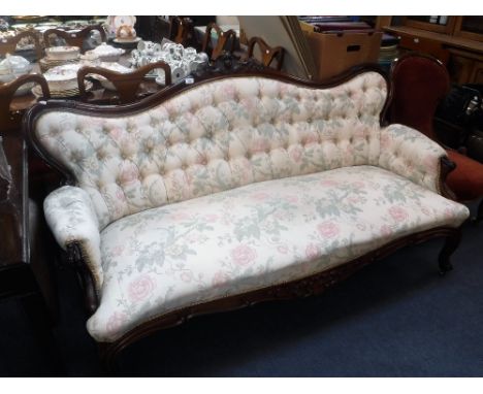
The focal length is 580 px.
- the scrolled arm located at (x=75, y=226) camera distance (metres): 2.1
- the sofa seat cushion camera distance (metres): 2.4
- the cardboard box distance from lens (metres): 3.0
